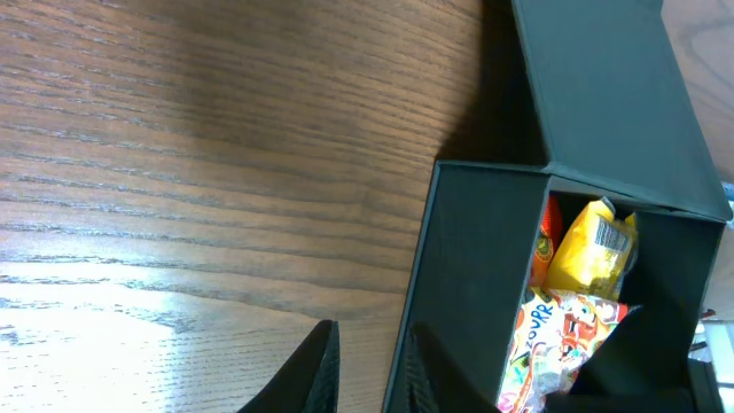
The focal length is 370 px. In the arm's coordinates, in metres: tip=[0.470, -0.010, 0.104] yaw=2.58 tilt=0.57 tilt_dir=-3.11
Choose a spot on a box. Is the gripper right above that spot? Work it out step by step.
Box: at (625, 153)
Spot straight below the gripper: (266, 243)
Error right in the image ≈ 0.181 m
Error up in the image ≈ 0.049 m
Image right, in the arm's axes = (cos(yaw), sin(yaw)) = (cos(2.58), sin(2.58)) = (-0.846, 0.533)
Image up, in the arm's axes = (-sin(yaw), cos(yaw)) = (-0.533, -0.846)
Move = error right * image right + error up * image up = 0.181 * (-0.846, 0.533) + 0.049 * (-0.533, -0.846) = (-0.179, 0.055) m
New position = tip + move = (0.470, -0.010) + (-0.179, 0.055) = (0.291, 0.045) m
Distance to move = sqrt((-0.179)^2 + 0.055^2) = 0.187 m
Lined up (within 0.02 m)? 0.187 >= 0.02, so no
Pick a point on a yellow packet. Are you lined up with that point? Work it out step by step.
Yellow packet: at (590, 259)
Spot straight below the gripper: (266, 243)
Error right in the image ≈ 0.199 m
Error up in the image ≈ -0.021 m
Image right, in the arm's axes = (cos(yaw), sin(yaw)) = (cos(2.58), sin(2.58)) = (-0.846, 0.533)
Image up, in the arm's axes = (-sin(yaw), cos(yaw)) = (-0.533, -0.846)
Move = error right * image right + error up * image up = 0.199 * (-0.846, 0.533) + (-0.021) * (-0.533, -0.846) = (-0.157, 0.124) m
New position = tip + move = (0.470, -0.010) + (-0.157, 0.124) = (0.313, 0.114) m
Distance to move = sqrt((-0.157)^2 + 0.124^2) = 0.200 m
Lined up (within 0.02 m)? 0.200 >= 0.02, so no
